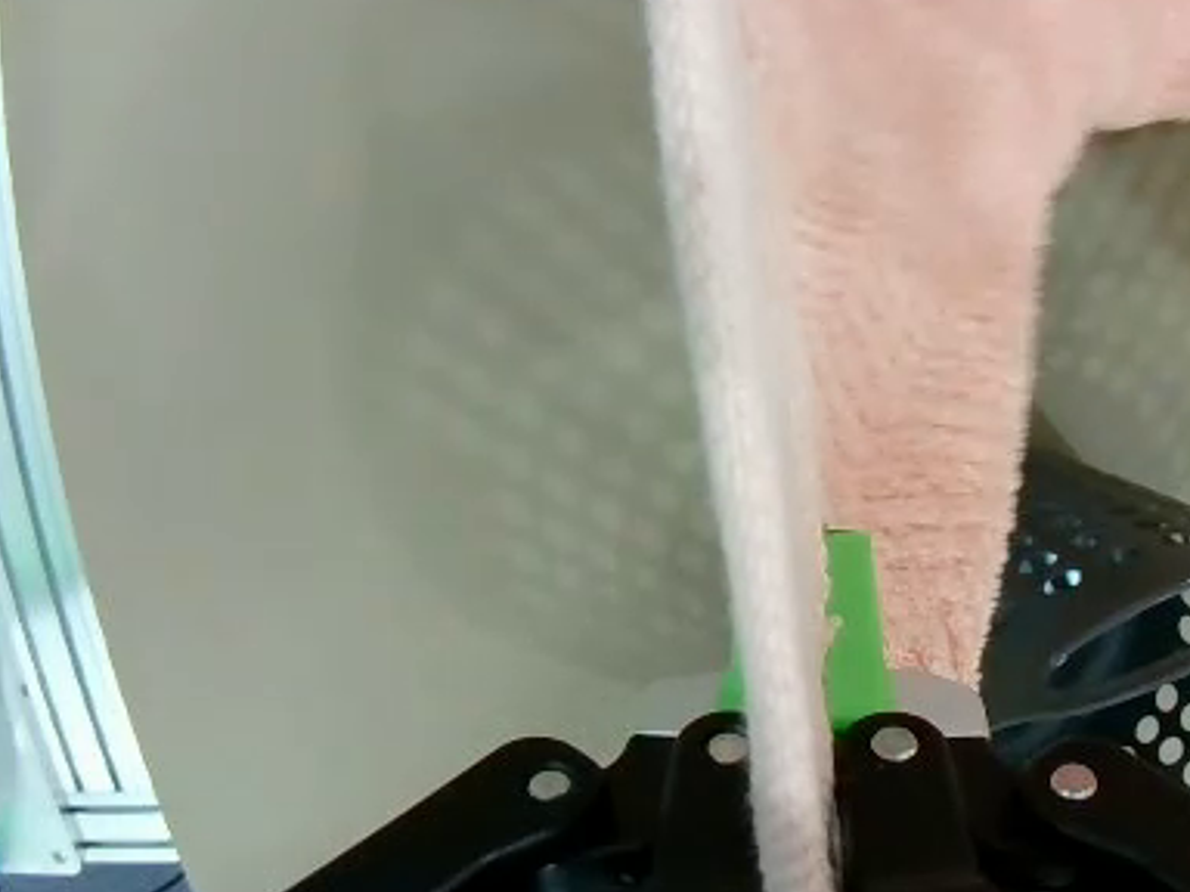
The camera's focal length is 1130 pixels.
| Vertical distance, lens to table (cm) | 47.0 |
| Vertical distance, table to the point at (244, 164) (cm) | 0.0 |
